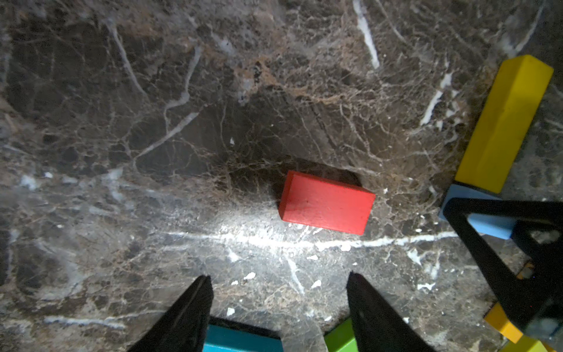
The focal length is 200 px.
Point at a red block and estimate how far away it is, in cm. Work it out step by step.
Location: (323, 203)
Endpoints: (321, 227), (332, 180)
Apparent size = √((332 - 321)² + (227 - 180)²) = 48 px
Physical size ≈ 3.0 cm
Distance from the camera = focal length · physical size / apparent size = 200 · 3.0 / 48 = 12.5 cm
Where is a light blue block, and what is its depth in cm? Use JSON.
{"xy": [497, 226], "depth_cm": 15.2}
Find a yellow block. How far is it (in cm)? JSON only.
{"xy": [505, 96], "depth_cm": 14.0}
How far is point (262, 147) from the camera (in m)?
0.13
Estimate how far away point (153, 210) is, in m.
0.12
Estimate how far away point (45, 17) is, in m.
0.10
